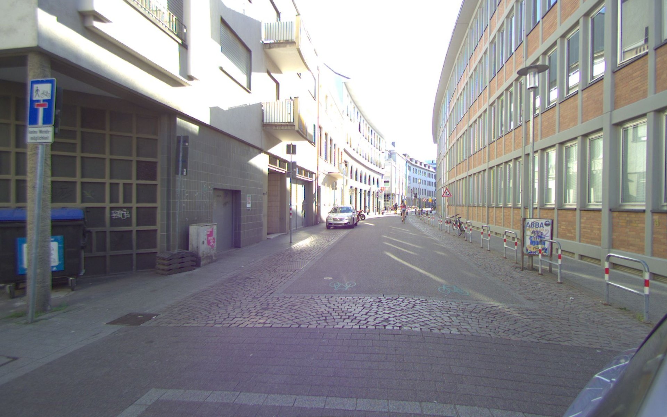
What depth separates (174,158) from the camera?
811 centimetres

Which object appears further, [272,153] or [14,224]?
[272,153]

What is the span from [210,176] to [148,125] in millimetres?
2228

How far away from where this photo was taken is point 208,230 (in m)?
8.77

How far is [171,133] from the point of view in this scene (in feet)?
26.7

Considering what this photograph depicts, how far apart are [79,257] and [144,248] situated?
167 centimetres

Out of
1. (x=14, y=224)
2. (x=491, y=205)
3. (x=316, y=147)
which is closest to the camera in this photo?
(x=14, y=224)

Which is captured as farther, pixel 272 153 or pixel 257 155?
pixel 272 153

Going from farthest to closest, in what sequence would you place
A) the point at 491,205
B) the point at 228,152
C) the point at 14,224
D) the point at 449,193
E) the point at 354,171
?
the point at 354,171, the point at 449,193, the point at 491,205, the point at 228,152, the point at 14,224

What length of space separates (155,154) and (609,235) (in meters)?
11.0

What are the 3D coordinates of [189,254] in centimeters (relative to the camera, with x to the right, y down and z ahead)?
(-321, 112, 796)

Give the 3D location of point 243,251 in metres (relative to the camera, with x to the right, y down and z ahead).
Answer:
(-2.77, 1.44, 11.11)

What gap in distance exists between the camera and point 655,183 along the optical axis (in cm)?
705

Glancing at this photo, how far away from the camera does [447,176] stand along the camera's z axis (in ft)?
117

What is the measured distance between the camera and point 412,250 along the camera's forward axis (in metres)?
10.9

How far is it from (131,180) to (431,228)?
16986 mm

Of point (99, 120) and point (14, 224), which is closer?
point (14, 224)

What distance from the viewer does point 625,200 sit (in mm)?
8195

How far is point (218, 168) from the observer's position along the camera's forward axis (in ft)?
33.4

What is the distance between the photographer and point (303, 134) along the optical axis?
47.0ft

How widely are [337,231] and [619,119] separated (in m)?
12.7

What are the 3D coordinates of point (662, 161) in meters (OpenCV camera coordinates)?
(6.79, -0.84, 7.02)

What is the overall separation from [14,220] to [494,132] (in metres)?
19.1
